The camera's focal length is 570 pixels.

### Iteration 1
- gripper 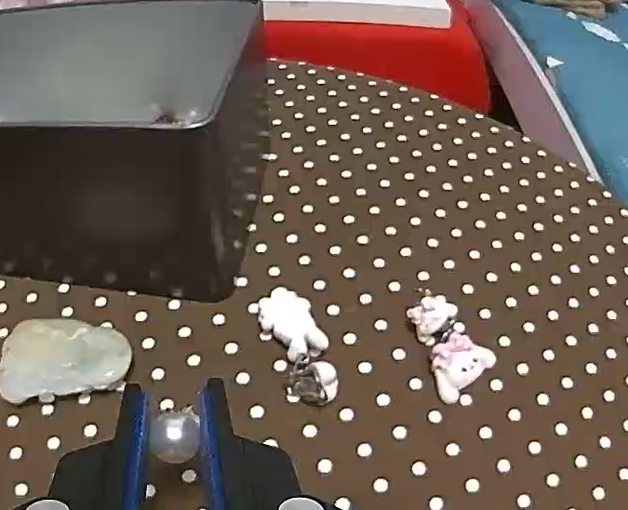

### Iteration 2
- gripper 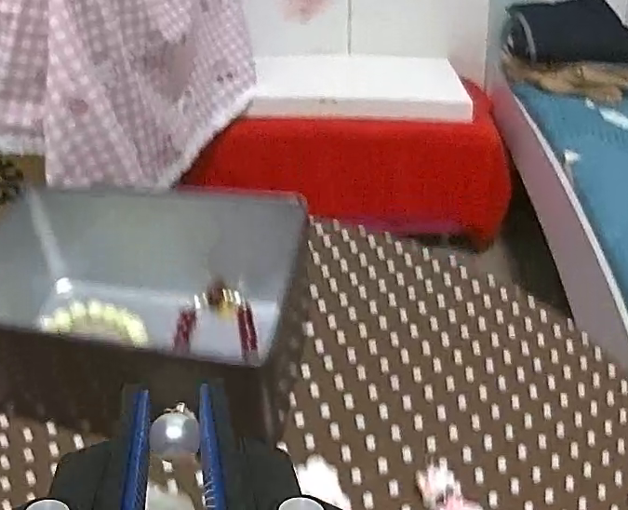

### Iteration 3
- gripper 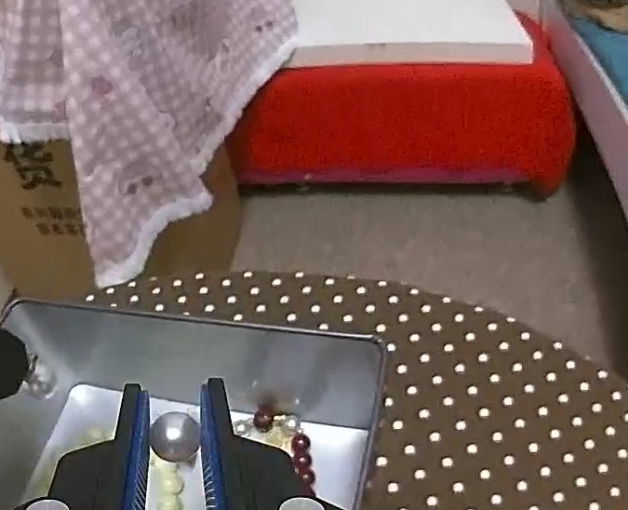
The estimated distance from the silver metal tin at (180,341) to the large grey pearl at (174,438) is 83 millimeters.
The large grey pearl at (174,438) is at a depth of 122 millimeters.
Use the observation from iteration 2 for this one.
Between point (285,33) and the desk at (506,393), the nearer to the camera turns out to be the desk at (506,393).
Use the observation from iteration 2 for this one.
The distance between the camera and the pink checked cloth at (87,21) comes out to 763 millimeters.
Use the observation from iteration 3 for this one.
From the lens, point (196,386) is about 227 millimeters away.
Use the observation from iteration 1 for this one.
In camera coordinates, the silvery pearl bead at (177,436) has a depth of 120 millimeters.
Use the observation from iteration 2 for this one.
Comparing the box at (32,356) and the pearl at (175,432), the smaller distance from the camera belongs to the pearl.
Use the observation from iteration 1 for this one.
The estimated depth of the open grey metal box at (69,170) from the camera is 154 millimeters.
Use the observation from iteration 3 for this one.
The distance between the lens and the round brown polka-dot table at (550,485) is 206 millimeters.
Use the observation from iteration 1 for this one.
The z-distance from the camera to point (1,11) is 210 millimeters.
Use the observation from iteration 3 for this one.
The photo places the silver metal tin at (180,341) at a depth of 202 millimeters.
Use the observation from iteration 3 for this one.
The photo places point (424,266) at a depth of 1237 millimeters.
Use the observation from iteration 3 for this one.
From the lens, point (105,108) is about 699 millimeters away.
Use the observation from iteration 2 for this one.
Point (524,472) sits 225 millimeters from the camera.
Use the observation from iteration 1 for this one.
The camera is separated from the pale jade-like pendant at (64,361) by 159 millimeters.
